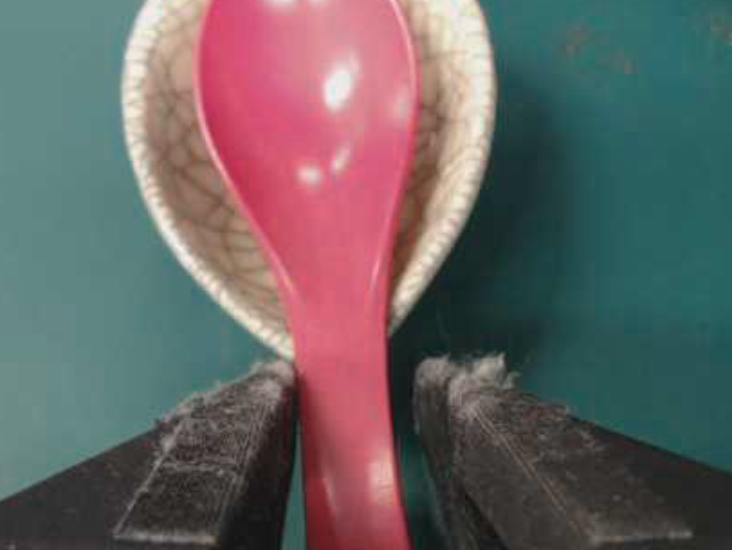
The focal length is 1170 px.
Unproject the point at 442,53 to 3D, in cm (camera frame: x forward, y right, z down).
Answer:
(20.9, 1.3, -3.9)

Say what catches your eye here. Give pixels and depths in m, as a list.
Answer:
- spoon [318, 101]: 0.202 m
- speckled dish [449, 101]: 0.205 m

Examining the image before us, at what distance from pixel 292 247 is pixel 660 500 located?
9.9cm

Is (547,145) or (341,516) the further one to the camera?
(547,145)

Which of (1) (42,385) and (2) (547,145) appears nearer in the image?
(1) (42,385)

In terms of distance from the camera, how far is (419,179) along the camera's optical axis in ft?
0.669

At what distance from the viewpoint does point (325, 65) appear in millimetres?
203

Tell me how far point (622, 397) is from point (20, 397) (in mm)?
103

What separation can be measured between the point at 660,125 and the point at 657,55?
0.017 meters

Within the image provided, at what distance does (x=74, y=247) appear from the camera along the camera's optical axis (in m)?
0.216

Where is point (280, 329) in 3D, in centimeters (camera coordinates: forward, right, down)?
(18.6, -1.4, 0.9)

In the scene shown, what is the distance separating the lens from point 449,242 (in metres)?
0.187

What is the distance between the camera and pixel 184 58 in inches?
8.32

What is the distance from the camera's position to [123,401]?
0.200 metres

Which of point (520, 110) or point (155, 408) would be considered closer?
point (155, 408)

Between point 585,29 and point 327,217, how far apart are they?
3.13 inches

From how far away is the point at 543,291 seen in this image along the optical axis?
0.209 m

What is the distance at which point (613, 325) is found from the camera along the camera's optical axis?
8.09 inches
